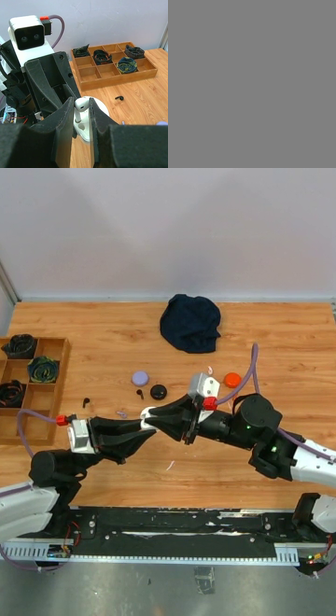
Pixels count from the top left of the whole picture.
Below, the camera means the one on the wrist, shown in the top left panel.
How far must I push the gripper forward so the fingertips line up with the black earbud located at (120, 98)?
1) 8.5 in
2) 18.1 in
1

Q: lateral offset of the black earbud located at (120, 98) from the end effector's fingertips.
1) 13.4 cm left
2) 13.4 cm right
2

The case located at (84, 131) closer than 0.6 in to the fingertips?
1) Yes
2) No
2

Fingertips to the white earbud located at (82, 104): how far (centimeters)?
0.8 cm

